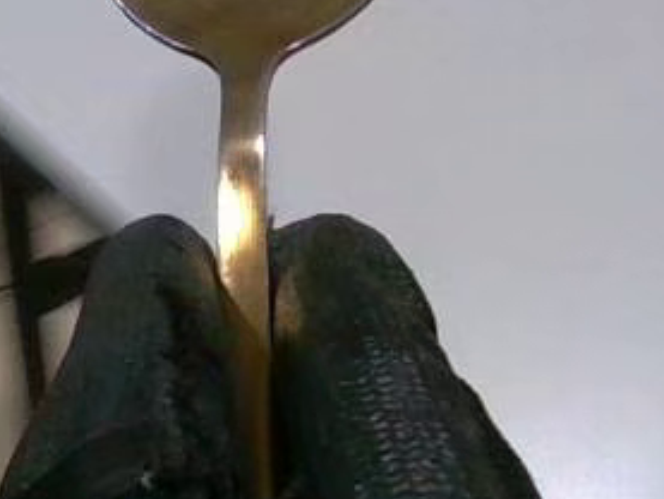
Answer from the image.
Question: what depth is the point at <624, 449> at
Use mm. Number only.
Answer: 252

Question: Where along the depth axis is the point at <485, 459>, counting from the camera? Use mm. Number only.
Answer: 67

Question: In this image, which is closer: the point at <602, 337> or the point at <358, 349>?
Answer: point at <358, 349>

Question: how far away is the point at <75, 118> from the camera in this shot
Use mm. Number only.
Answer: 322

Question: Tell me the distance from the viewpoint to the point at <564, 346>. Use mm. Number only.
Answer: 274

